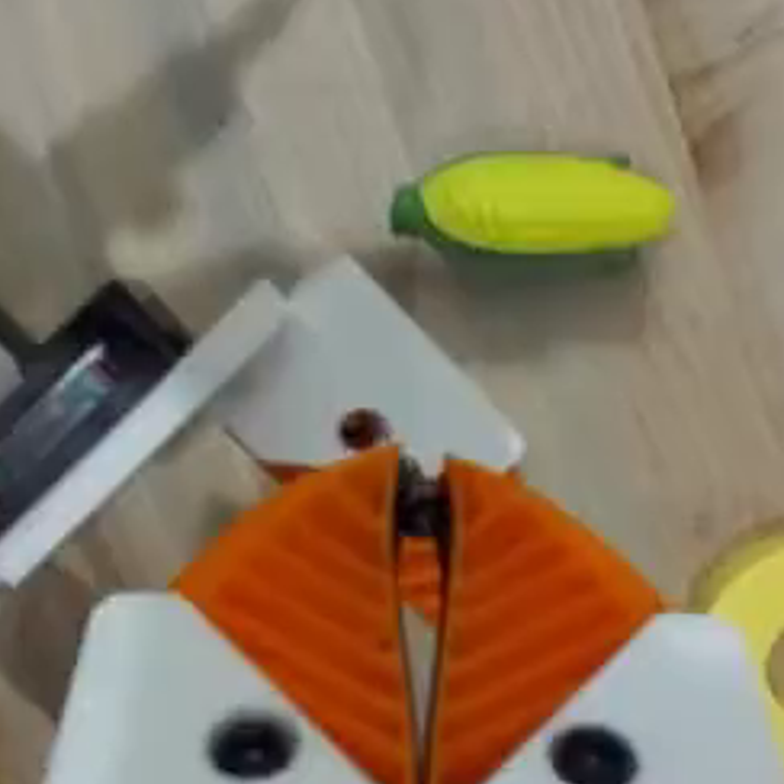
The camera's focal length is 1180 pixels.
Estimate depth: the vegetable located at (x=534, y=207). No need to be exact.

The depth is 37cm.

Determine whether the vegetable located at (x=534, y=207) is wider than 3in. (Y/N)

N

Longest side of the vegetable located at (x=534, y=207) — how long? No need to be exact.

I make the vegetable located at (x=534, y=207) about 9cm.

